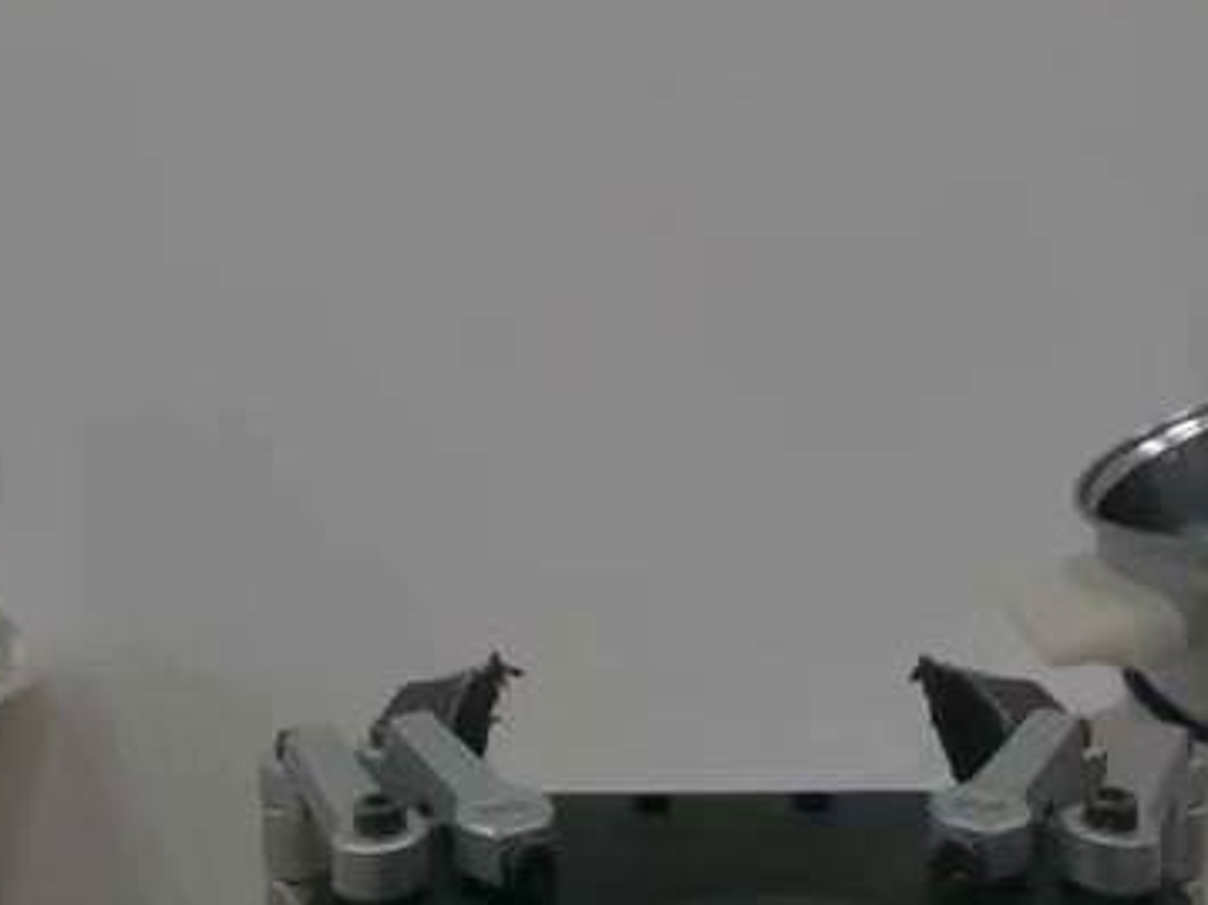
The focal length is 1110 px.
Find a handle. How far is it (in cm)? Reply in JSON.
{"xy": [1095, 620], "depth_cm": 38.0}
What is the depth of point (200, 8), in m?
0.658
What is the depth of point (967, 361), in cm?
66.1
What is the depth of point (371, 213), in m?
0.666
